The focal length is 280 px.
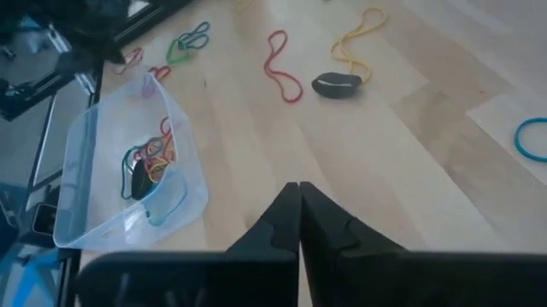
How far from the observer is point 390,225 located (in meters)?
0.230

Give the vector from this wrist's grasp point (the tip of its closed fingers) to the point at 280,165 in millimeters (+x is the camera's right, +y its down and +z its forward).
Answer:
(-2, -5, 194)

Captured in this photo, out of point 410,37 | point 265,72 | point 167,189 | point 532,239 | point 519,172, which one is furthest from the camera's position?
point 265,72

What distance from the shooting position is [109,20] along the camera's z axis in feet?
1.472

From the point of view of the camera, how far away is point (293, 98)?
13.54 inches

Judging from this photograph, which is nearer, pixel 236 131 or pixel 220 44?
pixel 236 131

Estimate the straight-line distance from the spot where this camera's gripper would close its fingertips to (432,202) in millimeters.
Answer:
169

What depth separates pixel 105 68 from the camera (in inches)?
24.24

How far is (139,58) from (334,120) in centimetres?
46.4

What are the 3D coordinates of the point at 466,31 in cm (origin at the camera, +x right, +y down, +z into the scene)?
(20.6, -13.0, 29.3)

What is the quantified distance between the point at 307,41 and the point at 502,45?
219 millimetres

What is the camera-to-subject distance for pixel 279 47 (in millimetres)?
406

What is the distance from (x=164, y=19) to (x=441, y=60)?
56.6 centimetres

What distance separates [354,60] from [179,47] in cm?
34.6

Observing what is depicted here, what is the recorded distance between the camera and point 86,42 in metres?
0.465

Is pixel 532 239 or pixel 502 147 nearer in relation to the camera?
pixel 532 239

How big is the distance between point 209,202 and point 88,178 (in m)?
0.248

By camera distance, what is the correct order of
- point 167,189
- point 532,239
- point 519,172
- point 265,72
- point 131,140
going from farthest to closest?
1. point 131,140
2. point 265,72
3. point 167,189
4. point 519,172
5. point 532,239

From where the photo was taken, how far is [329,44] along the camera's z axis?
36.6cm

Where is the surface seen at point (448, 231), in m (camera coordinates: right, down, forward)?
(0.135, 0.061, 0.212)

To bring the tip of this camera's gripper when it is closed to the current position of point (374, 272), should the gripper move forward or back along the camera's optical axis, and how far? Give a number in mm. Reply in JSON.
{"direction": "back", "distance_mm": 63}

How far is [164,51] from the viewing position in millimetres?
542

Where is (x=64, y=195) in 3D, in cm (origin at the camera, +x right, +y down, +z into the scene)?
(-30.3, 6.3, 40.1)

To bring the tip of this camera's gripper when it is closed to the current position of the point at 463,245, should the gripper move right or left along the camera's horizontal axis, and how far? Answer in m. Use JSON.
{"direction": "right", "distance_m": 0.131}

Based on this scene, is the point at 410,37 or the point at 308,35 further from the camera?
the point at 308,35

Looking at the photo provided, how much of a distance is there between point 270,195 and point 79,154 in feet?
1.245

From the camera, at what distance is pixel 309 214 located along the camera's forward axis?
0.272 feet
